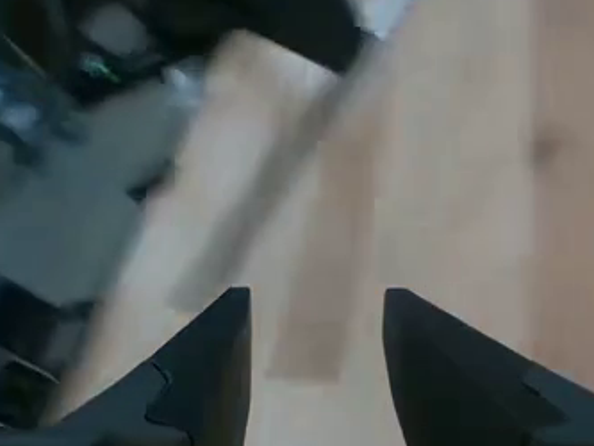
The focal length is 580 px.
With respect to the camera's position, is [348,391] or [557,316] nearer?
[557,316]

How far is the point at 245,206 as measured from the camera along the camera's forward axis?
407 millimetres

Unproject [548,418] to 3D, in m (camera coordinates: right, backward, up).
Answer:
(0.026, -0.063, -0.020)

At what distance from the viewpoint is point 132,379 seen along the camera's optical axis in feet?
0.23

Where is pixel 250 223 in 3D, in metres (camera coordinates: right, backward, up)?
(-0.032, -0.391, 0.000)

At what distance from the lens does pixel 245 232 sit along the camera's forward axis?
388mm

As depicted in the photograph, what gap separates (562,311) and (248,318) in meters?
0.18

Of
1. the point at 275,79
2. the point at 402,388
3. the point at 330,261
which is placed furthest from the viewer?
the point at 275,79

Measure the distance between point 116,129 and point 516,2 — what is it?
0.45 m

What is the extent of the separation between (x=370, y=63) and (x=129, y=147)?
0.944 feet

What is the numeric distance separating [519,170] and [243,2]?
169 mm

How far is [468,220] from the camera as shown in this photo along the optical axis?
0.942 feet

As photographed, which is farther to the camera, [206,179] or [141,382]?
[206,179]

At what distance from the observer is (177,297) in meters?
0.39

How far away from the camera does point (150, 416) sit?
61mm

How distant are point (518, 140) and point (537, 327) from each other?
10.6cm

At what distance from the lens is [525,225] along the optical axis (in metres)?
0.27

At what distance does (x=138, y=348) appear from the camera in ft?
1.25

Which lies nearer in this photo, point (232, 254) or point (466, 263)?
point (466, 263)

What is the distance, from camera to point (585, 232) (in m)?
0.25

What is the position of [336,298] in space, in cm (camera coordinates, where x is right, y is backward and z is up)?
(2.0, -30.6, -3.9)

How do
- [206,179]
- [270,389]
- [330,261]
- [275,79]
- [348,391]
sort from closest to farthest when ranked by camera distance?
1. [348,391]
2. [270,389]
3. [330,261]
4. [206,179]
5. [275,79]

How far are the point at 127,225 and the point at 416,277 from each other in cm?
29.4
